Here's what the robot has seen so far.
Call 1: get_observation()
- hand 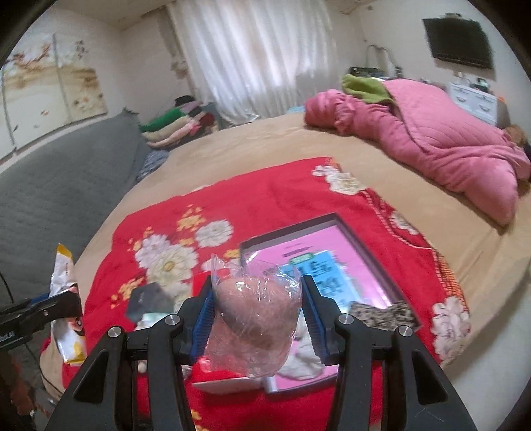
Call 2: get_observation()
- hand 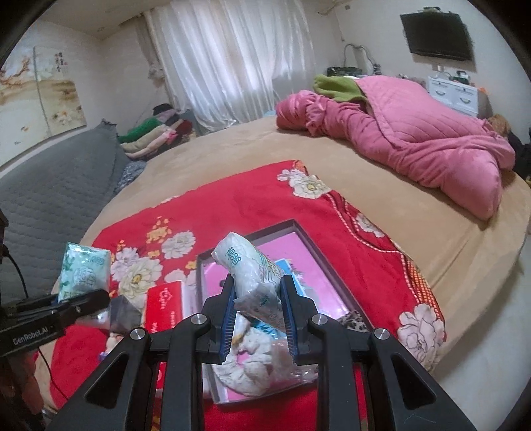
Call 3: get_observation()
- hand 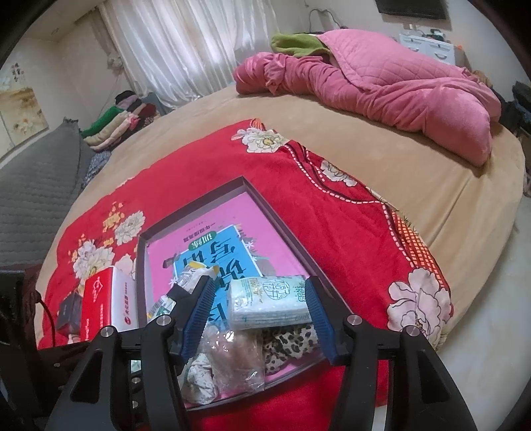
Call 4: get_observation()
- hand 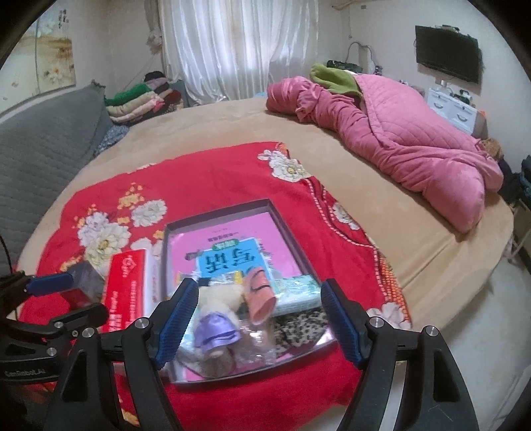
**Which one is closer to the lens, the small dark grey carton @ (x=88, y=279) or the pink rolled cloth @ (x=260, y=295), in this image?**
The pink rolled cloth.

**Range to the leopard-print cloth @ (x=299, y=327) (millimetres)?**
229 mm.

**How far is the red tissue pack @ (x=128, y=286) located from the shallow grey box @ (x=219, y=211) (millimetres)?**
235 mm.

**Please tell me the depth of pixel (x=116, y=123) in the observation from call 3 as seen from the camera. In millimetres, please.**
1320 mm.

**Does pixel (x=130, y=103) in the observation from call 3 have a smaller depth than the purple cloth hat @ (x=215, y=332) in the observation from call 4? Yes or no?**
No.

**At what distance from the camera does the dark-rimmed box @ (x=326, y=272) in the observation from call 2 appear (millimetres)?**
333 mm.

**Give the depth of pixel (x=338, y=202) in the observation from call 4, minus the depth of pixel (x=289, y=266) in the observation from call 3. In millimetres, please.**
172 mm.

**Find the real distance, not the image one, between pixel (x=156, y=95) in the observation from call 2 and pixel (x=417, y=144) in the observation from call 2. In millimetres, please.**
2924 mm.

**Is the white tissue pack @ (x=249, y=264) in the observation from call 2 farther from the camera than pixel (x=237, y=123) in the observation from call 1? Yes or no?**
No.

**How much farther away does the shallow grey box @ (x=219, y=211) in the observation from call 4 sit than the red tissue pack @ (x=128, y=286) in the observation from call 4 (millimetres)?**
186 mm.

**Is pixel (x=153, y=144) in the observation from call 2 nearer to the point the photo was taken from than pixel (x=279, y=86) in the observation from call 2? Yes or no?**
Yes.

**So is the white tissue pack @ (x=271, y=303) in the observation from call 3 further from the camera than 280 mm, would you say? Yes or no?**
No.

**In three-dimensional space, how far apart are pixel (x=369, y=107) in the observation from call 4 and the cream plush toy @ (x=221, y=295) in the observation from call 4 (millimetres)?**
845 mm.

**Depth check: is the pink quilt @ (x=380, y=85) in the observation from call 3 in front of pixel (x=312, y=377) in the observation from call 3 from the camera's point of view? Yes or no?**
No.

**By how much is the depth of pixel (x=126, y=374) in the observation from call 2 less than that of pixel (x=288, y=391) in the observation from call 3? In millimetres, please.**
106 mm.

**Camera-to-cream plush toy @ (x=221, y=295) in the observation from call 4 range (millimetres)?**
228 mm.

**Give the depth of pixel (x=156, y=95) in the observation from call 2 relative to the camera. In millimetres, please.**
2086 mm.

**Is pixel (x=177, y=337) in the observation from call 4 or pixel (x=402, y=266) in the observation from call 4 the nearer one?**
Pixel (x=177, y=337) in the observation from call 4.

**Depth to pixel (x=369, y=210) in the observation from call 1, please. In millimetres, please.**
428 mm.

